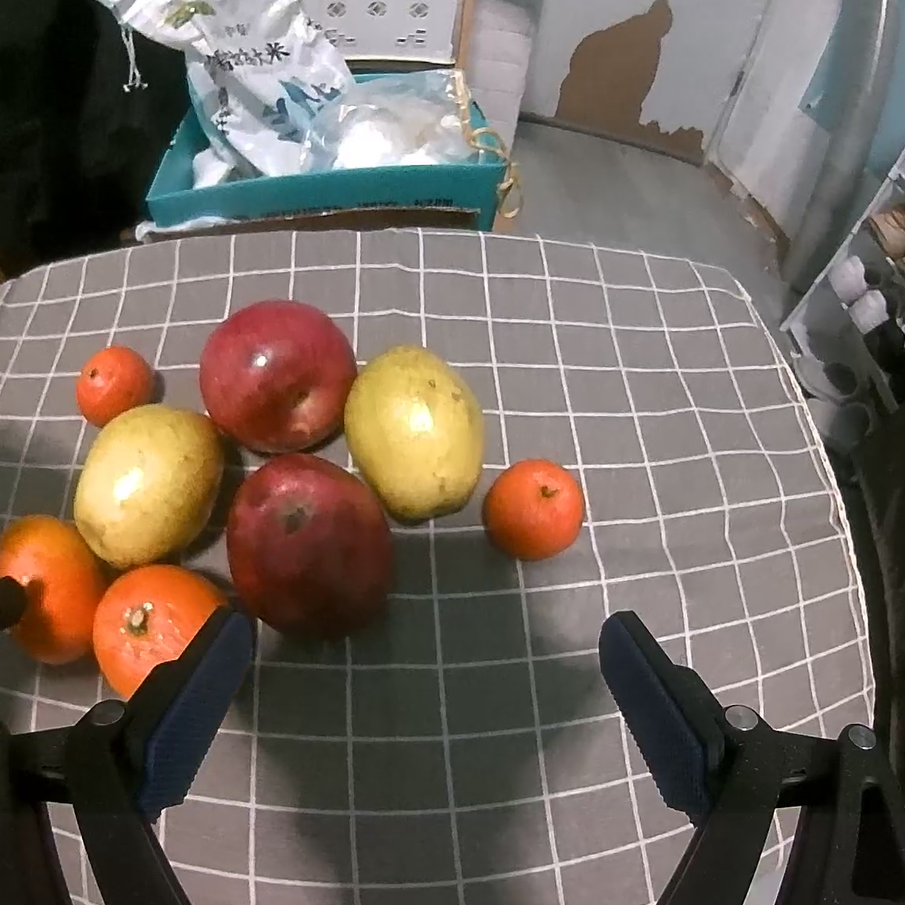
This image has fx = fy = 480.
[request] Taking x as the pixel column, increasing rightward, which object would argmin over x return: the fruit seen at (147, 488) or the orange seen at (533, 506)?
[reply] the fruit
[request] After a 180-degree roll of the camera about its lens axis, is the dark red apple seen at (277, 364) pictured to the right or left of the orange seen at (533, 506)?
[reply] right
[request] Is the dark red apple less or more of a hazard to an arm working on the left side of the view than to one on the right?
[reply] more
[request] In which direction, left or right, would the fruit seen at (147, 488) travel across the frame if it were taken away from the middle?
[reply] left
